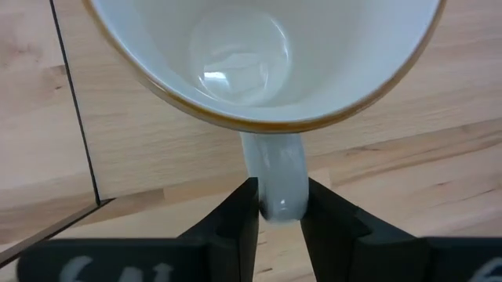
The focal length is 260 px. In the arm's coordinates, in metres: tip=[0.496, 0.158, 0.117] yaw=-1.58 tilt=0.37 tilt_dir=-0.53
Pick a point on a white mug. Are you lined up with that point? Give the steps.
White mug: pixel (276, 74)
Where the gripper would land: (277, 188)
Gap right in the picture ≈ 0.003 m
Gap up in the picture ≈ 0.051 m
Picture right, in the arm's axes = (cos(yaw), sin(yaw)) = (cos(-1.58), sin(-1.58)) = (-0.009, -1.000)
Picture up, in the arm's axes = (-sin(yaw), cos(yaw)) = (1.000, -0.009)
Move = gap right * picture right + gap up * picture up = 0.003 * (-0.009, -1.000) + 0.051 * (1.000, -0.009) = (0.051, -0.003) m
New position = tip + move = (0.496, 0.158) + (0.051, -0.003) = (0.547, 0.155) m
Distance to move = sqrt(0.051^2 + (-0.003)^2) = 0.051 m
Lined up (within 0.02 m)? 0.051 >= 0.02, so no
